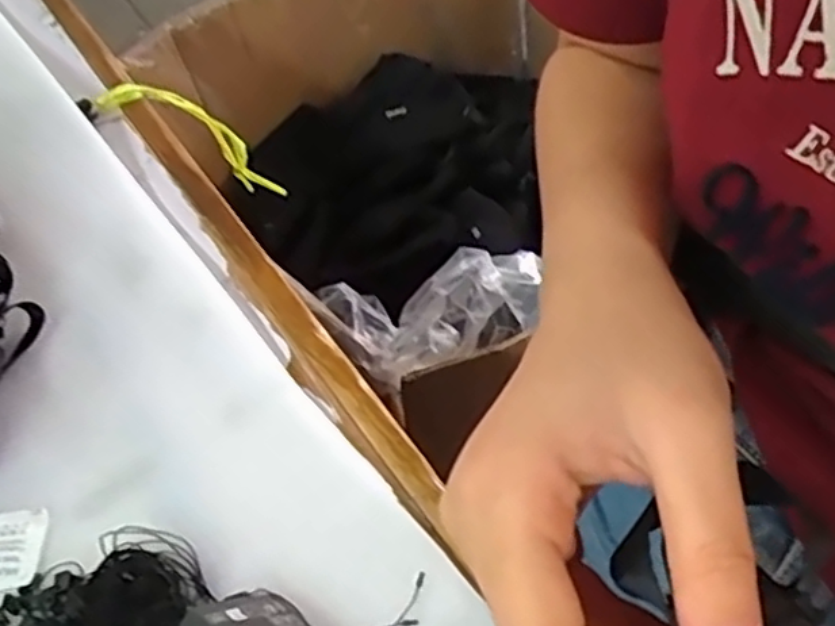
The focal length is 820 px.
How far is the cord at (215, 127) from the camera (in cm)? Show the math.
Edges: (95, 97), (287, 192)
Physical size ≈ 16.2 cm
Size in pixels = √((287 − 95)² + (192 − 97)²) = 214 px
Depth = focal length × physical size / size in pixels = 820 × 16.2 / 214 = 62.1 cm
